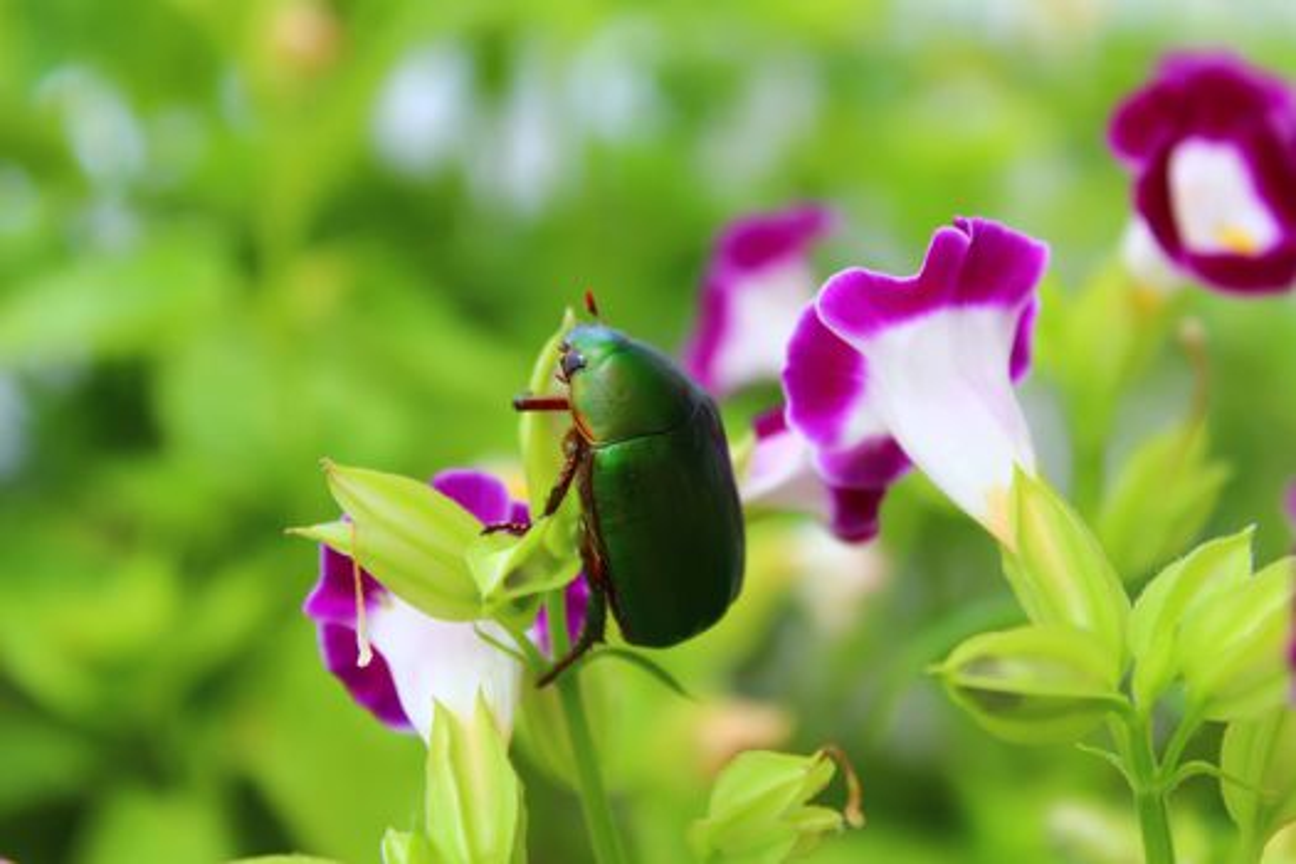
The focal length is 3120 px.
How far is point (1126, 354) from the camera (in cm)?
29.8
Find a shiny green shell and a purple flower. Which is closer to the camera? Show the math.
Shiny green shell: at (655, 490), depth: about 22.6 cm
Purple flower: at (922, 373), depth: about 25.1 cm
Compare the depths: 22.6 < 25.1
Closer: shiny green shell
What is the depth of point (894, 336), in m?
0.25
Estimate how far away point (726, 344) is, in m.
0.33
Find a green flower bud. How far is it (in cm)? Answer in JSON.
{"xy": [1035, 682], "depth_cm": 21.9}
